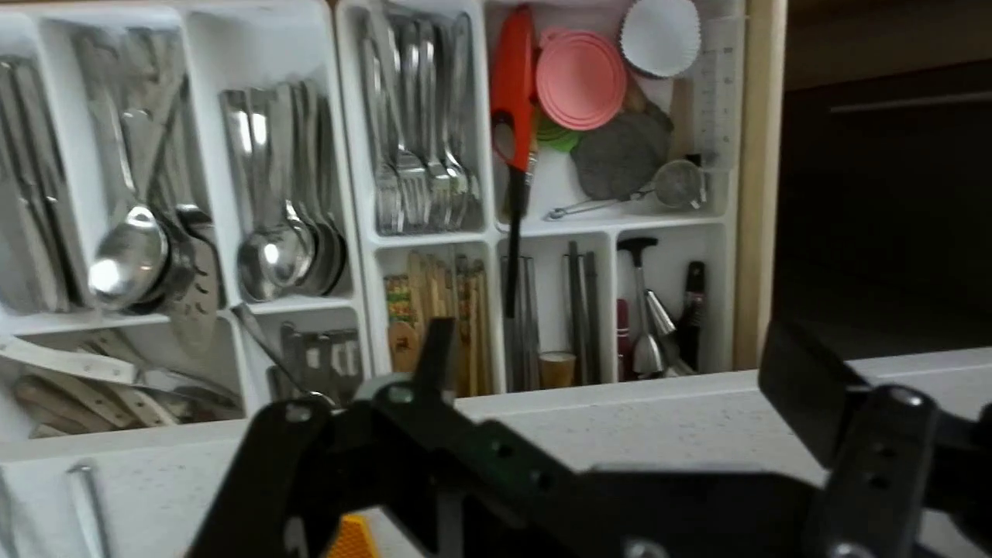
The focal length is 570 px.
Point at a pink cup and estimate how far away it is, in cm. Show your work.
Location: (580, 63)
Endpoints: (576, 130), (585, 31)
Size in the image = √((585 - 576)² + (130 - 31)²) = 99 px
Real size ≈ 9.0 cm
Depth = focal length · real size / size in the image = 570 · 9.0 / 99 = 51.8 cm
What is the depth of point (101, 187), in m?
0.53
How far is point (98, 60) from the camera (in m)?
0.52
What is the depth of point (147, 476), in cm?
44.1
